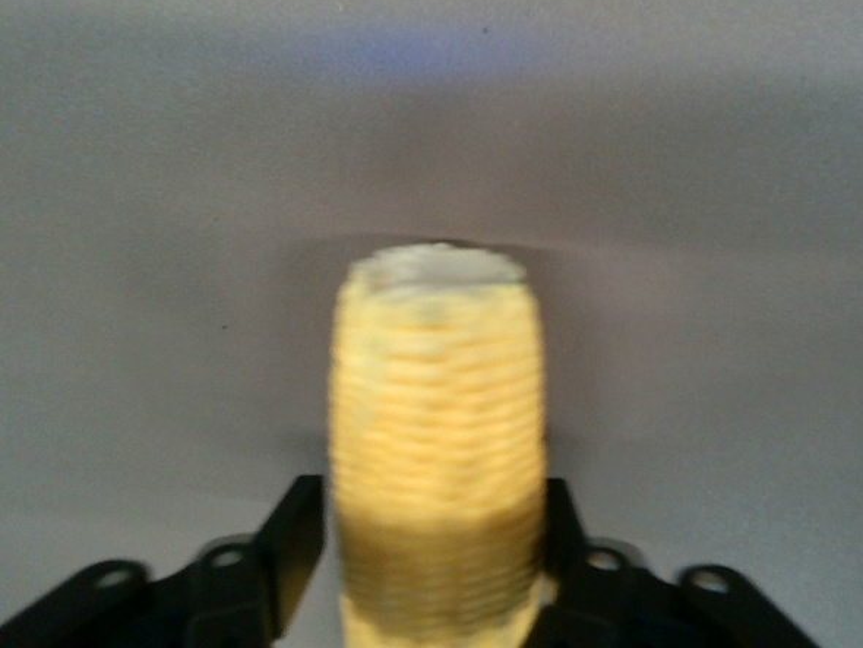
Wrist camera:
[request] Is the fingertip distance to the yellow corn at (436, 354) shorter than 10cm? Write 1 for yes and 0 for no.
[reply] 1
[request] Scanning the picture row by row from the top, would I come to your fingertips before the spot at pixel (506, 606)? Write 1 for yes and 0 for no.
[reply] 1
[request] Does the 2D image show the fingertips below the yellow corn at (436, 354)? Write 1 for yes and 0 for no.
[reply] 1
